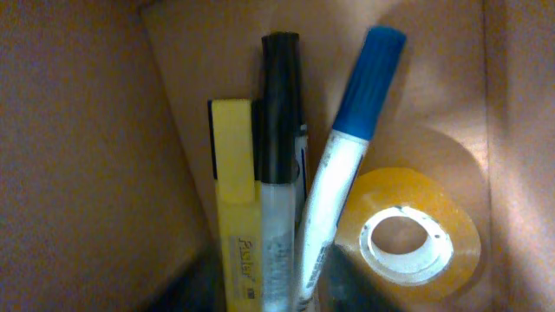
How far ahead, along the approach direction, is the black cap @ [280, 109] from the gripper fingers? 2.5cm
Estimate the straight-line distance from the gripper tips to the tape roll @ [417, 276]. 6.9cm
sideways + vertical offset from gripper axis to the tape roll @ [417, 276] right by 6.2cm, down by 2.7cm
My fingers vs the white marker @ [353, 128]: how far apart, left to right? right by 2.8cm
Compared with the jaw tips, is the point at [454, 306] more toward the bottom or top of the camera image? bottom
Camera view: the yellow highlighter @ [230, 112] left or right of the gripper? left
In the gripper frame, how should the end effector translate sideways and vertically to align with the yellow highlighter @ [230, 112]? left by 1.7cm, up by 4.2cm
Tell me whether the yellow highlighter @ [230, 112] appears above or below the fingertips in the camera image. above
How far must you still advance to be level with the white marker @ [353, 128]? 2.5cm
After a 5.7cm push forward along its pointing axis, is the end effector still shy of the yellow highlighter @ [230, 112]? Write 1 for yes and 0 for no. 0
